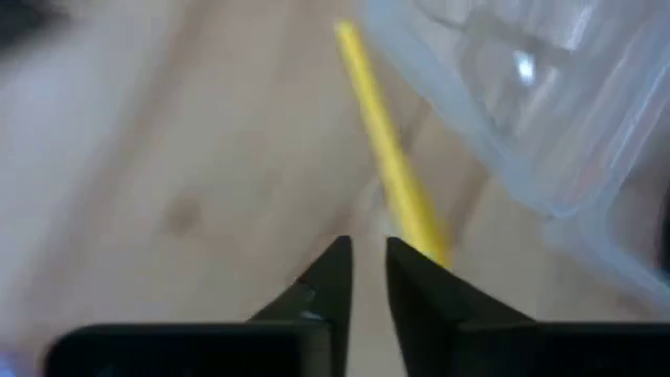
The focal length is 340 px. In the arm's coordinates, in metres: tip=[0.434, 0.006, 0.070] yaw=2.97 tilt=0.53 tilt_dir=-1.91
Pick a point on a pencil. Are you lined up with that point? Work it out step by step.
Pencil: pixel (389, 162)
Spot straight below the gripper: (347, 252)
Error right in the image ≈ 0.022 m
Error up in the image ≈ 0.044 m
Image right, in the arm's axes = (cos(yaw), sin(yaw)) = (cos(2.97), sin(2.97)) = (-0.985, 0.171)
Image up, in the arm's axes = (-sin(yaw), cos(yaw)) = (-0.171, -0.985)
Move = error right × image right + error up × image up = 0.022 × (-0.985, 0.171) + 0.044 × (-0.171, -0.985) = (-0.029, -0.040) m
New position = tip + move = (0.434, 0.006) + (-0.029, -0.040) = (0.405, -0.034) m
Distance to move = √((-0.029)² + (-0.040)²) = 0.049 m
Lined up (within 0.02 m)? 0.049 ≥ 0.02, so no
